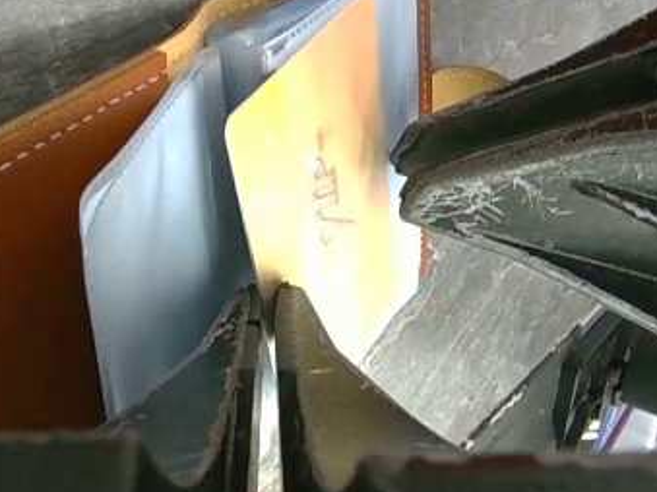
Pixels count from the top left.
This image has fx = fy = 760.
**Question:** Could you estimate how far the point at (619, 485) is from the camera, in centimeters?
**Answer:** 3.4 centimeters

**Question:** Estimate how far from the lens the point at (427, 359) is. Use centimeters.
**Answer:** 27.0 centimeters

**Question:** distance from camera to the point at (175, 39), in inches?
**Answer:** 5.0 inches

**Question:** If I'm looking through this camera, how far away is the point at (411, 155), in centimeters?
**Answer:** 17.7 centimeters

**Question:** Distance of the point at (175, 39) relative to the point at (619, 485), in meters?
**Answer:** 0.112 meters

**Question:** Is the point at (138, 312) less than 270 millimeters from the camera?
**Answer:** yes

